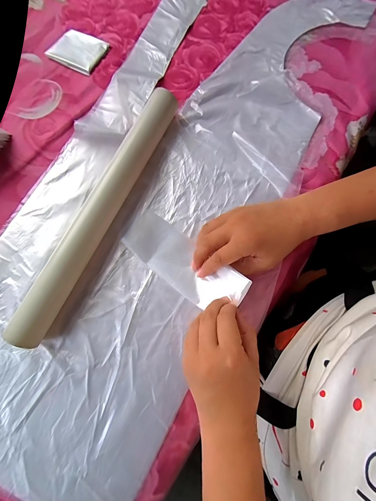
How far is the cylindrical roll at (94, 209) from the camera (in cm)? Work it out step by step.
Endpoints: (168, 92), (16, 346)
Actual span ≈ 37.2 cm
Span in pixels = sqrt((168 - 16)^2 + (346 - 92)^2) = 296 px
Focal length ≈ 230 px
Depth = focal length * actual span / span in pixels = 230 * 37.2 / 296 = 28.9 cm
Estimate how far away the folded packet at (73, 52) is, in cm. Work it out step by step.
Endpoints: (44, 53), (109, 44)
Actual span ≈ 10.4 cm
Span in pixels = sqrt((109 - 44)^2 + (53 - 44)^2) = 66 px
Depth = focal length * actual span / span in pixels = 230 * 10.4 / 66 = 36.2 cm
